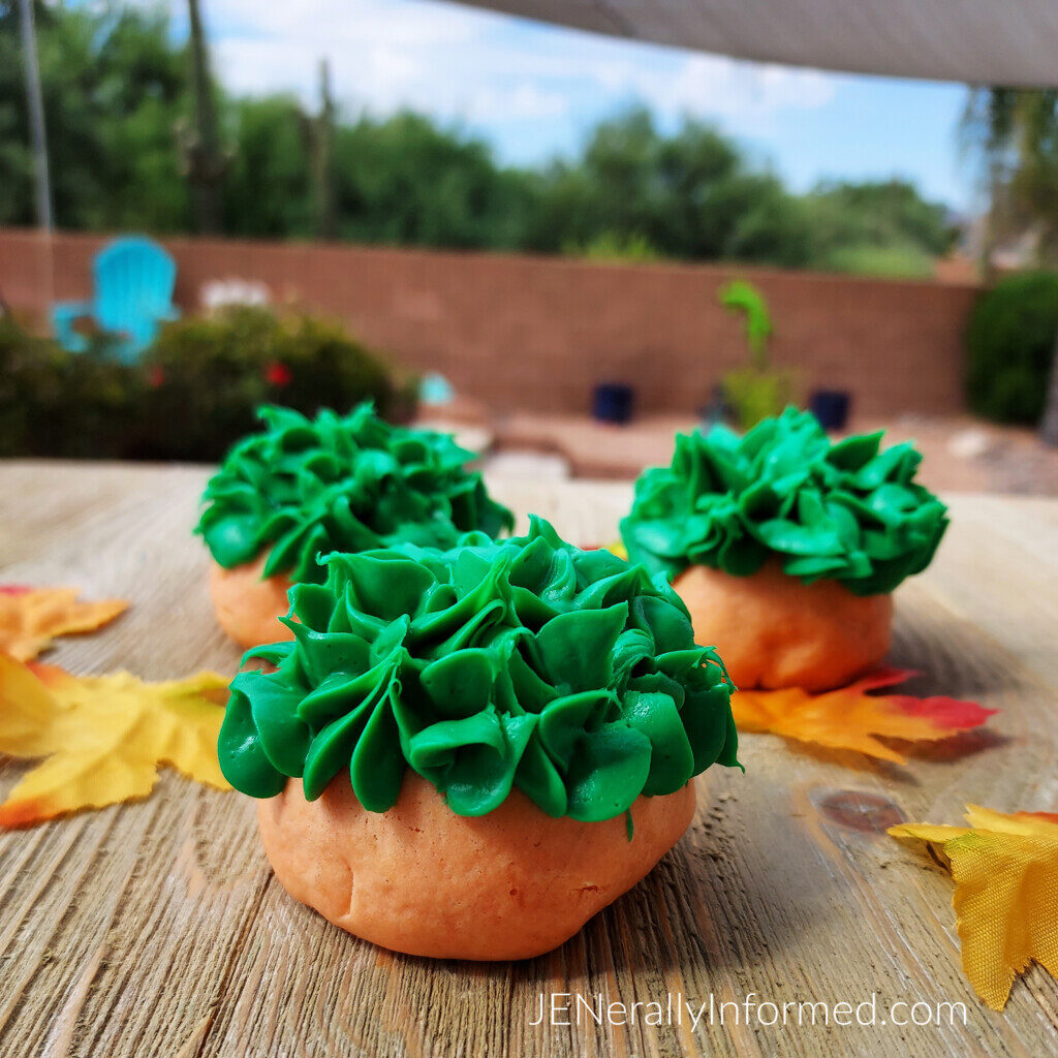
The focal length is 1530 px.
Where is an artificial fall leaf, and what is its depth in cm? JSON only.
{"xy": [856, 715], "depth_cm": 26.5}
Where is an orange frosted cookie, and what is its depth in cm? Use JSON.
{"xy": [476, 740], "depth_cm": 19.4}
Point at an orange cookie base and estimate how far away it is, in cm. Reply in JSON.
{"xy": [460, 866], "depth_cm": 20.1}
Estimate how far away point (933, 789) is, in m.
0.247
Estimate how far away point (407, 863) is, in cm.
20.2
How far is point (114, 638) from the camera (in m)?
0.293
